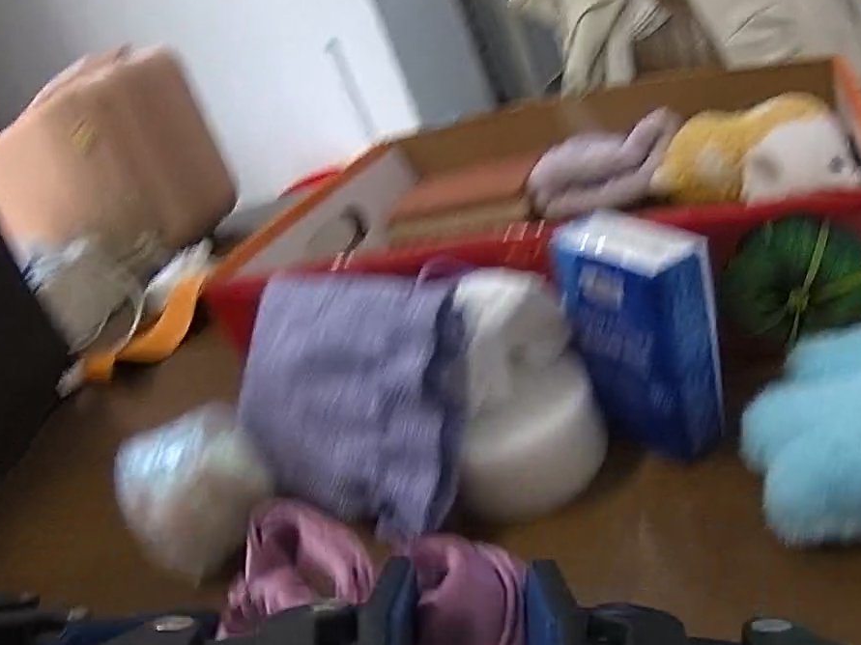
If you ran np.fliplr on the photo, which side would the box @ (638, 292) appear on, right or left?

Left

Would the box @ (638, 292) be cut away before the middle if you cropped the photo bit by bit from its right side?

Yes

